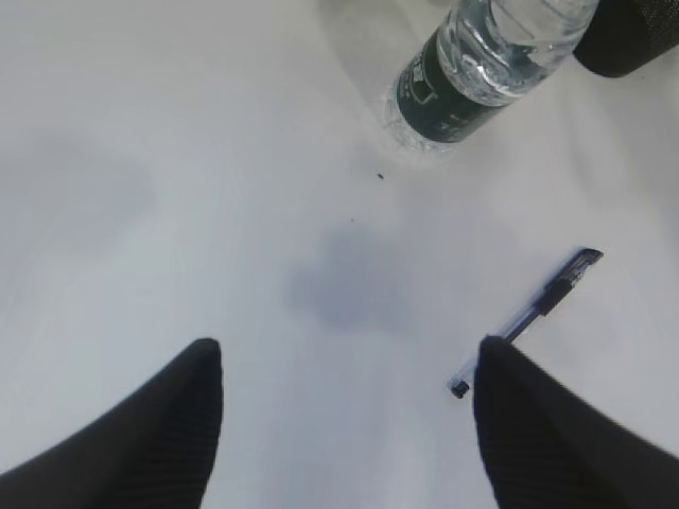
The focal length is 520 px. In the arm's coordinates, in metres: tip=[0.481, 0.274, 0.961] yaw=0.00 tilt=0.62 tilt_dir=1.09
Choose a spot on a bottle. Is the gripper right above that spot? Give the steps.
Bottle: at (493, 48)
Spot straight below the gripper: (239, 347)
Offset right in the picture ≈ 0.097 m
Offset up in the picture ≈ 0.140 m
Picture right, in the arm's axes = (cos(yaw), sin(yaw)) = (cos(0.00), sin(0.00)) = (1.000, 0.000)
Picture up, in the arm's axes = (-sin(yaw), cos(yaw)) = (0.000, 1.000)
Move = offset right · picture right + offset up · picture up = 0.097 · (1.000, 0.000) + 0.140 · (0.000, 1.000) = (0.097, 0.140) m
New position = tip + move = (0.481, 0.274) + (0.097, 0.140) = (0.578, 0.414) m
Distance to move = √(0.097² + 0.140²) = 0.170 m
Lined up (within 0.02 m)? 0.170 ≥ 0.02, so no
